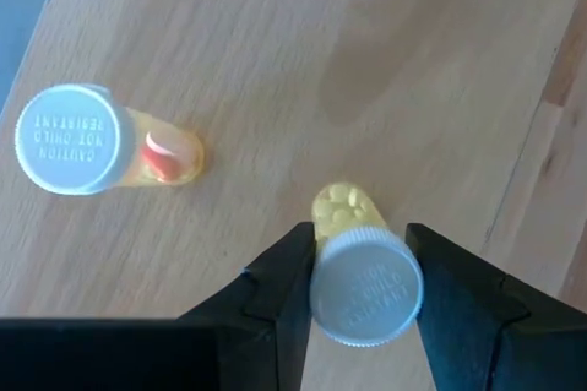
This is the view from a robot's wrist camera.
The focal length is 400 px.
* **the orange-yellow bottle seen at column 71, row 140 horizontal offset from tool tip:** 7 cm left.
* **Cam-frame fingertip up/down to face the orange-yellow bottle seen at column 71, row 140:** Up.
